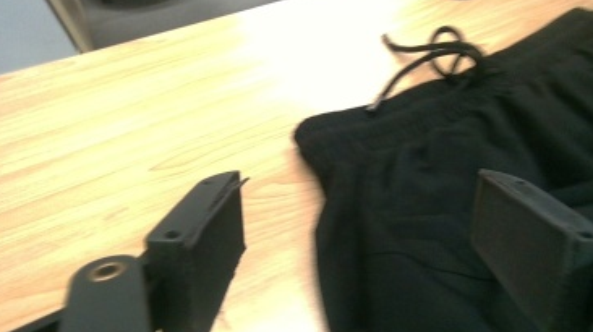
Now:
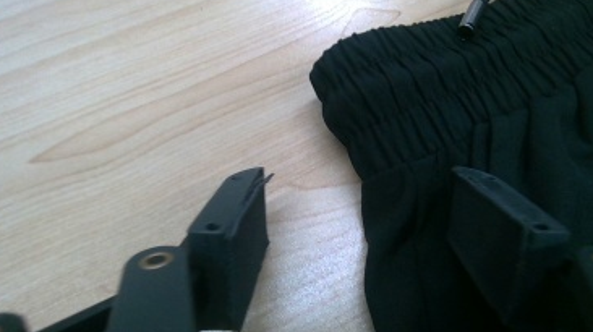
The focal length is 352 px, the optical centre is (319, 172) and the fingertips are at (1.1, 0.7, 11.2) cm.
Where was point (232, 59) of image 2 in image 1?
[249, 123]
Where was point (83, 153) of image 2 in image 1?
[175, 166]
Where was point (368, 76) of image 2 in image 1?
[319, 131]
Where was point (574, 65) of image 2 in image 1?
[426, 127]
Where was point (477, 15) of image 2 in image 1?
[377, 105]
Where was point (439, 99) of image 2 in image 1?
[357, 141]
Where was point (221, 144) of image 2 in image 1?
[242, 163]
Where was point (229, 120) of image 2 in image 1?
[247, 152]
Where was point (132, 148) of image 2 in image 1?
[198, 164]
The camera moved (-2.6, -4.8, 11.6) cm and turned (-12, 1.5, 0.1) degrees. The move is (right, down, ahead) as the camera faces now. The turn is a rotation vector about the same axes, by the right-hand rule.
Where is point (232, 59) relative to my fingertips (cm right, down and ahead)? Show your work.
Same point in image 1: (249, 123)
Lens distortion: small
Without the rotation = (249, 123) rotated by (12, -1.5, -0.1) degrees = (235, 44)
Shift in y = 44 - 59 = -15 px
Pixels from centre = 44 - 172 = -128 px
Depth = (focal length * move down - pixels from centre * move ahead) / shift = (352 * (-4.8) - (-128) * 11.6) / (-15) = (-1689.6 - (-1484.8)) / (-15) = -204.8 / (-15) = 13.7 cm
Right of the camera = (x - centre x) * depth / focal length = (232 - 319) * 13.7 / 352 = -3.4 cm
Down from the camera = (y - centre y) * depth / focal length = (59 - 172) * 13.7 / 352 = -4.4 cm
From the fingertips = (right, down, depth) - fingertips = (-3.4, -4.4, 13.7) - (1.1, 0.7, 11.2) = (-4.5, -5.1, 2.5) cm
Between the fingers? no
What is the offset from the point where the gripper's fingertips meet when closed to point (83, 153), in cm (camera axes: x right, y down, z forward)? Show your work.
Same point in image 1: (175, 166)
Lens distortion: small
Without the rotation = (175, 166) rotated by (12, -1.5, -0.1) degrees = (160, 91)
Shift in x = 160 - 83 = 77 px
Pixels from centre = 160 - 319 = -159 px
Depth = (focal length * move right - pixels from centre * move ahead) / shift = (352 * (-2.6) - (-159) * 11.6) / 77 = (-915.2 - (-1844.4)) / 77 = 929.2 / 77 = 12.1 cm
Right of the camera = (x - centre x) * depth / focal length = (83 - 319) * 12.1 / 352 = -8.1 cm
Down from the camera = (y - centre y) * depth / focal length = (153 - 172) * 12.1 / 352 = -0.7 cm
From the fingertips = (right, down, depth) - fingertips = (-8.1, -0.7, 12.1) - (1.1, 0.7, 11.2) = (-9.2, -1.4, 0.9) cm
Between the fingers? no
